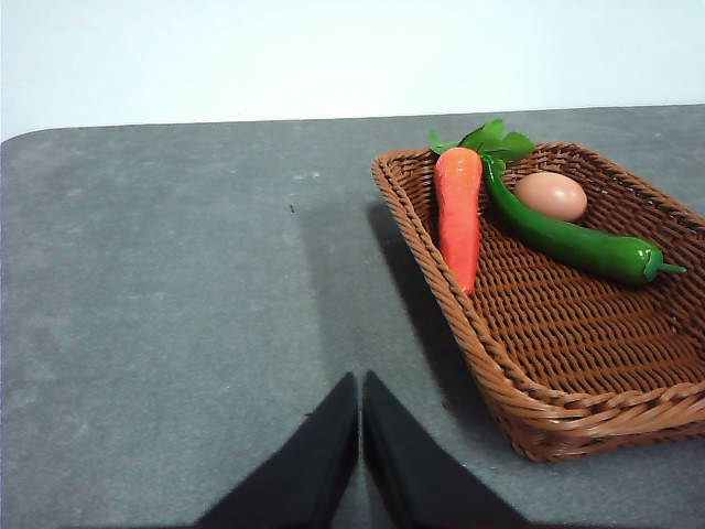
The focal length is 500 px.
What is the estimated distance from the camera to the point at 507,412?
0.200m

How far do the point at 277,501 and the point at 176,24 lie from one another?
2.237 feet

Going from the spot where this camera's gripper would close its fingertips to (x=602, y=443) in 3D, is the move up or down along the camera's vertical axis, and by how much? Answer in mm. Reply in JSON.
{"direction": "down", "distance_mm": 51}

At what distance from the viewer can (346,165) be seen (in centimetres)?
57.3

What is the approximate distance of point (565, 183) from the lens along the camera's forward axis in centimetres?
40.9

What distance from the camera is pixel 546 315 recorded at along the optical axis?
0.324 m

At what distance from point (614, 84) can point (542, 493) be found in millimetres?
736

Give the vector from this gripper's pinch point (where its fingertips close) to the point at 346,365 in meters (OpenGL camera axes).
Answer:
(-0.010, -0.031, -0.178)

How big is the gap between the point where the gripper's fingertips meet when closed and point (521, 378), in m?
0.102

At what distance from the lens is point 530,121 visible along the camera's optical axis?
2.371 ft

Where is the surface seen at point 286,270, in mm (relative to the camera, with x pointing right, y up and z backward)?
(-58, -4, -388)

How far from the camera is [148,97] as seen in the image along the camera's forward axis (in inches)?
26.18

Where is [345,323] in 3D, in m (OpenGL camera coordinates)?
(-0.010, -0.039, -0.335)

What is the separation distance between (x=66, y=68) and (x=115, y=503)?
594mm

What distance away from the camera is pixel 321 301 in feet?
1.166

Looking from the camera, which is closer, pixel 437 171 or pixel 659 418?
pixel 659 418

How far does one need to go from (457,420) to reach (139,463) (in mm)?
161

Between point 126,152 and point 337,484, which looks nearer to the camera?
point 337,484

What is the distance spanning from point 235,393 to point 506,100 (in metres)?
0.647

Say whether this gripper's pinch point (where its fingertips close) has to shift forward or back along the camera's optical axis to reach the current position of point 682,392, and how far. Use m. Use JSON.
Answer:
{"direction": "forward", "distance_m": 0.073}

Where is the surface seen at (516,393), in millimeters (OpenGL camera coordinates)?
(61, -51, -197)

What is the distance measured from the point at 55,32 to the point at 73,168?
7.37 inches

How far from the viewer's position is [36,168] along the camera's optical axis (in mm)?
557

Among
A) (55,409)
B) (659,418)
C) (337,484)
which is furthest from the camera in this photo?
(55,409)

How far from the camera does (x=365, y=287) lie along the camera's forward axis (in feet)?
1.215

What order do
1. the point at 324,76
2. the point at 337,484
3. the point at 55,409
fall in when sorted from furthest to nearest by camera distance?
the point at 324,76 → the point at 55,409 → the point at 337,484

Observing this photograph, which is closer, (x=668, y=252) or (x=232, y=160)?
(x=668, y=252)
